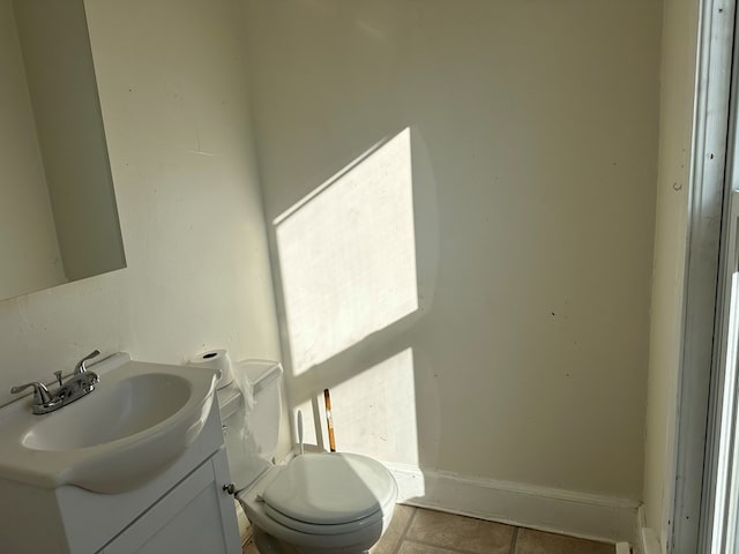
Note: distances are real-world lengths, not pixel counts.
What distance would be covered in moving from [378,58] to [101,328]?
4.02 ft

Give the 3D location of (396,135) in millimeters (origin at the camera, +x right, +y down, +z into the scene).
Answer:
(94, -489, 1892)

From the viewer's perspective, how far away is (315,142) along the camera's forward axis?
2002mm

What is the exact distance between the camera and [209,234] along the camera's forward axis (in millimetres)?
1890

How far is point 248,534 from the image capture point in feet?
6.79

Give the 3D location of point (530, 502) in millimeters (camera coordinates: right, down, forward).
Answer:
(599, 839, 2035)

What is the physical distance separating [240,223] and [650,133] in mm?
1388

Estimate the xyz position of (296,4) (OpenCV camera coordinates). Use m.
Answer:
(-0.26, -0.95, 1.91)

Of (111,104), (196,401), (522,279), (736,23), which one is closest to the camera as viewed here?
(736,23)

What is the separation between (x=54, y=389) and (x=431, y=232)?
48.4 inches

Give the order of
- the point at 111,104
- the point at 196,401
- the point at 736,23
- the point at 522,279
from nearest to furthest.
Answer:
the point at 736,23 < the point at 196,401 < the point at 111,104 < the point at 522,279

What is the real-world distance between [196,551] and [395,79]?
1.54 meters

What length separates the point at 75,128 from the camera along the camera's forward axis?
1.45m

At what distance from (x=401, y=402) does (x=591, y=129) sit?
1187 millimetres

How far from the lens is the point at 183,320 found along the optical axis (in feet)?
5.86

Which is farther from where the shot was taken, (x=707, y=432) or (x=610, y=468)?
(x=610, y=468)

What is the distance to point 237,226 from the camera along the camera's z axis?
6.60 feet

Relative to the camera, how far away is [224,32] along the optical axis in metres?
1.92

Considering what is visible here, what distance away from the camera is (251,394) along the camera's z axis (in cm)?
177

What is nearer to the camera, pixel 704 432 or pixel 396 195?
pixel 704 432

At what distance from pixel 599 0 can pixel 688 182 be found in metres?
0.83

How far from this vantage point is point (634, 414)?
1.84 m

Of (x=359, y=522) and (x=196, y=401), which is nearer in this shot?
(x=196, y=401)
